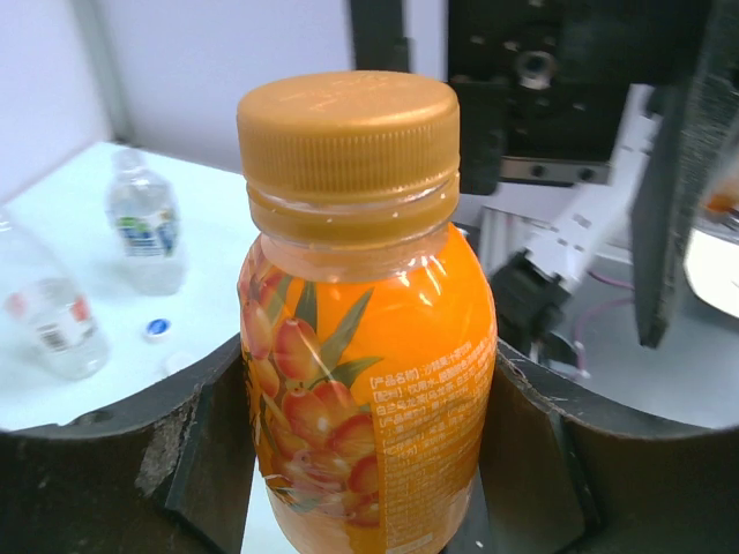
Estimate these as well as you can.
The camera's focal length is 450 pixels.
farther object (pixel (381, 119) | pixel (461, 51)):
Pixel (461, 51).
viewer distance to pixel (441, 173):
3.1 inches.
depth reading for pixel (514, 315):
19.9 inches.
